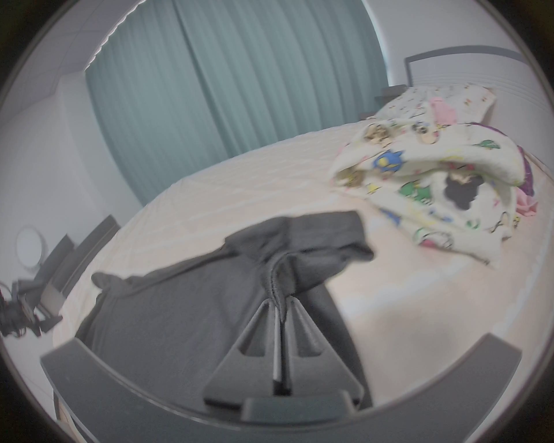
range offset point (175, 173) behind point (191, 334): 141.8 centimeters
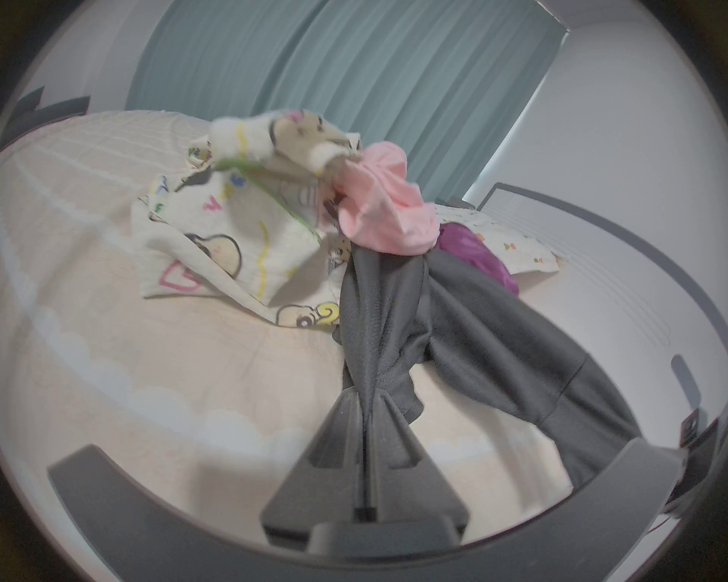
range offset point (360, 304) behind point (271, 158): 4.0 centimeters
